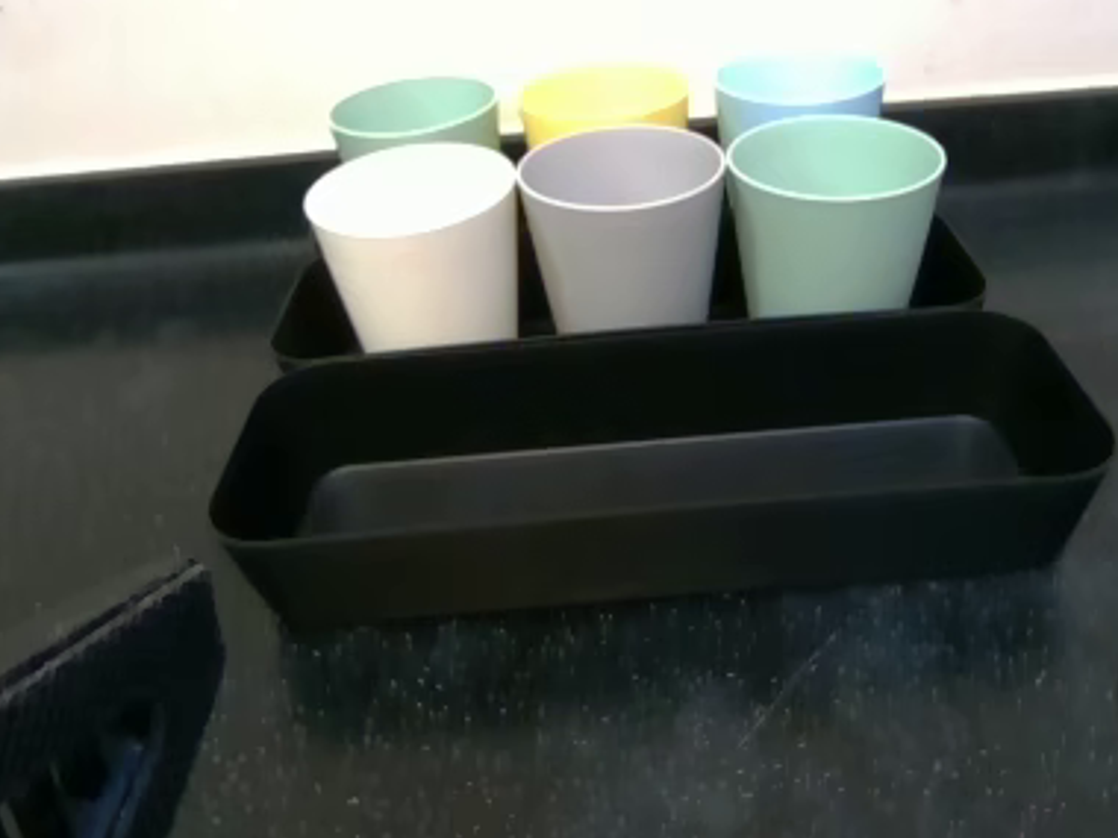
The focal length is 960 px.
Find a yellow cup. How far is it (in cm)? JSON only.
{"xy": [592, 98], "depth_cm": 45.7}
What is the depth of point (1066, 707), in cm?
26.1
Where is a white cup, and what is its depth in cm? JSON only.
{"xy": [448, 186], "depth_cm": 39.7}
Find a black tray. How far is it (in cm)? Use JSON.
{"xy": [834, 451], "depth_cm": 35.8}
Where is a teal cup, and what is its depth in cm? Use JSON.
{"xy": [848, 248], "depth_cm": 35.4}
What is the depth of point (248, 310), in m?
0.490
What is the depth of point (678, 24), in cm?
52.8
